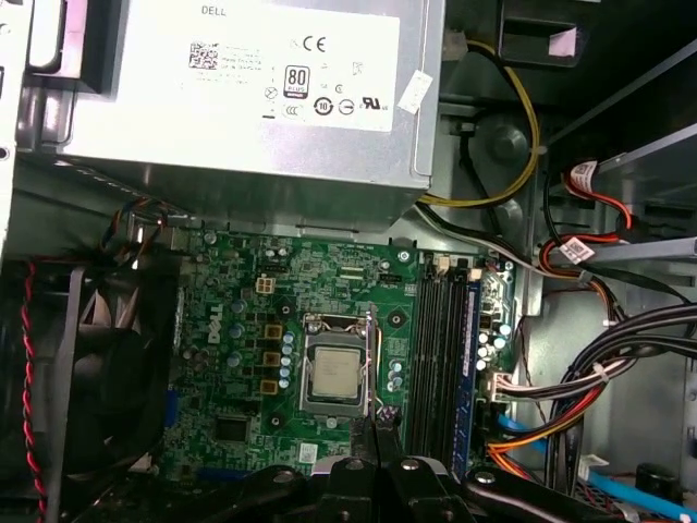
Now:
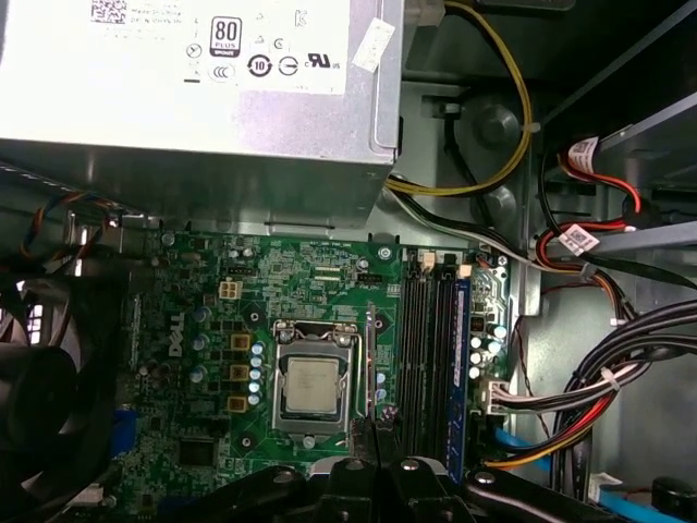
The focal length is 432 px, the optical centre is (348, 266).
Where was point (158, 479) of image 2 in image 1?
[196, 452]
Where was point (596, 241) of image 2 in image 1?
[592, 252]
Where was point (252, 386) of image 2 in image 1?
[282, 371]
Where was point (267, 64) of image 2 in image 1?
[329, 105]
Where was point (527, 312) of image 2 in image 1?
[529, 312]
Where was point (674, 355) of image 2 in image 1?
[657, 353]
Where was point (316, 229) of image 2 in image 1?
[342, 232]
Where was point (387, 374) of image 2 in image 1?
[402, 364]
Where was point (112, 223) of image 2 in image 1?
[160, 223]
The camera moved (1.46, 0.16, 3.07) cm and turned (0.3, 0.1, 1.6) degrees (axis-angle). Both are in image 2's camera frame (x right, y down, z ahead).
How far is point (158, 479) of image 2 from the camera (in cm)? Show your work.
In image 1: (196, 452)
Lens distortion: small
With the camera's turn undone = (196, 452) rotated by (-0.3, -0.1, -1.6) degrees = (200, 459)
Parallax in x = 200 - 158 = 42 px
Pixels from centre = 200 - 348 = -148 px
Depth = (focal length * move right - pixels from centre * move ahead) / parallax = (432 * 1.46 - (-148) * 3.07) / 42 = (630.72 - (-454.36)) / 42 = 1085.08 / 42 = 25.8 cm
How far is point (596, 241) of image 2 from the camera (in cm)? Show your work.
In image 1: (592, 252)
Lens distortion: small
With the camera's turn undone = (592, 252) rotated by (-0.3, -0.1, -1.6) degrees = (591, 247)
Parallax in y = 247 - 241 = 6 px, too small to triangulate
Depth by eye: about 18.9 cm
